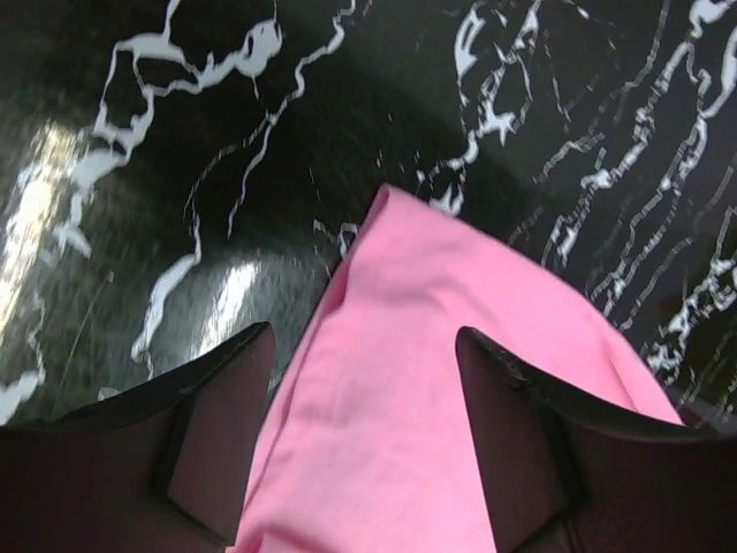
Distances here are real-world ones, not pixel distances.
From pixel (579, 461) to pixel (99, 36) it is 17 cm.
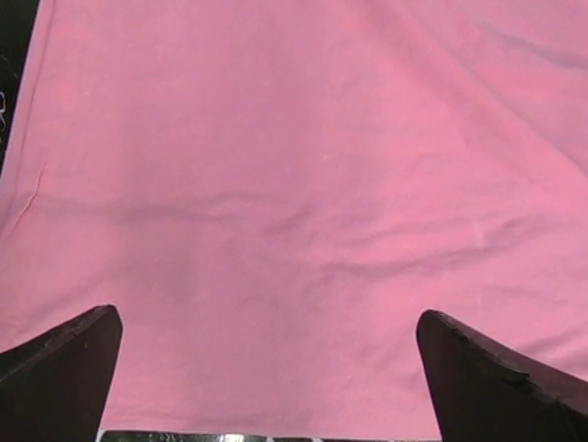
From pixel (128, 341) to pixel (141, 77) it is 16 cm.
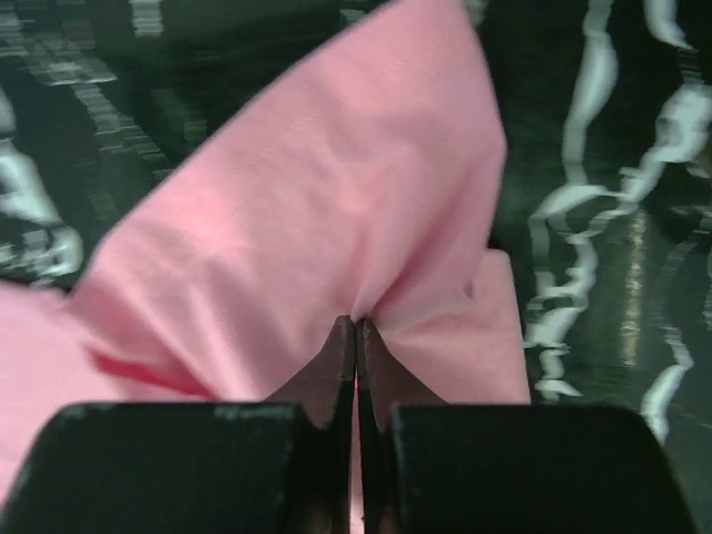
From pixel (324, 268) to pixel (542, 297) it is 7 cm.
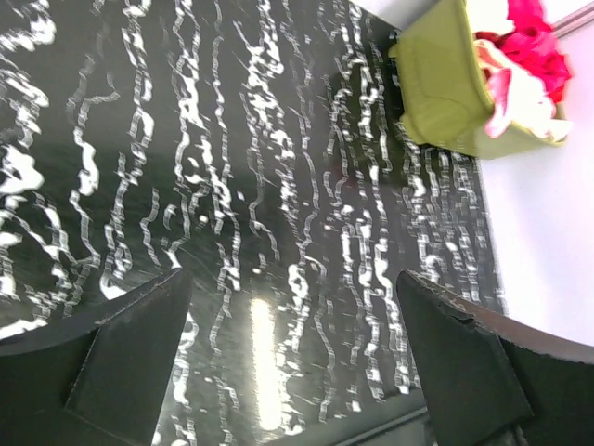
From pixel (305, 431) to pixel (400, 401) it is 18 cm.
